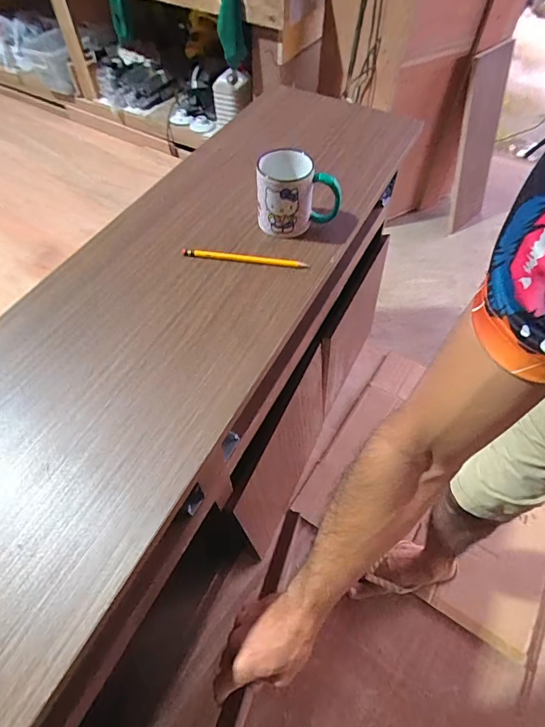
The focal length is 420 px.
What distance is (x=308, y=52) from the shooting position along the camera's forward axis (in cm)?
159.2

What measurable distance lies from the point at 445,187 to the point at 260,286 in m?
1.73

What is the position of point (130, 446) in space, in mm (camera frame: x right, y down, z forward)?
(-151, 89, 448)

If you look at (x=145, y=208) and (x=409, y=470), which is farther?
(x=145, y=208)

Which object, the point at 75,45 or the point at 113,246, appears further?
the point at 75,45

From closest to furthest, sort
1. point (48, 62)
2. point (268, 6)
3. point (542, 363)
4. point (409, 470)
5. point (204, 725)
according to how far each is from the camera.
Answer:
point (542, 363) → point (409, 470) → point (204, 725) → point (268, 6) → point (48, 62)

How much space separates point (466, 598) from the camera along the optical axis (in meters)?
0.95

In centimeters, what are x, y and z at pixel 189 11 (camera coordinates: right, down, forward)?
(-27.3, -116.2, 136.3)

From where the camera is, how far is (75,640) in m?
0.35

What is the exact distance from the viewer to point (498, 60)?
1424 millimetres

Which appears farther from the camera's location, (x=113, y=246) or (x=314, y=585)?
(x=113, y=246)

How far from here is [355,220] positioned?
660mm

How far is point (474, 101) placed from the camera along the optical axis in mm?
1452

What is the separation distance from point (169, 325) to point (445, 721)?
3.178 feet

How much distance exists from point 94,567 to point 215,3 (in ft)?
5.42

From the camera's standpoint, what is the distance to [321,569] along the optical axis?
43.5 centimetres

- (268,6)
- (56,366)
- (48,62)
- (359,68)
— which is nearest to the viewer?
(56,366)

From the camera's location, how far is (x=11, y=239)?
158.3cm

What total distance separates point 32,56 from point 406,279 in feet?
6.00

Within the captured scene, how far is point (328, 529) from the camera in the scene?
0.43 metres

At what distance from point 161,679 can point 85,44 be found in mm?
2231

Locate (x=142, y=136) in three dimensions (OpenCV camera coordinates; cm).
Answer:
(-59.6, -104.2, 190.6)

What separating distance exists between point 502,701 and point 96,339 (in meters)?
1.07
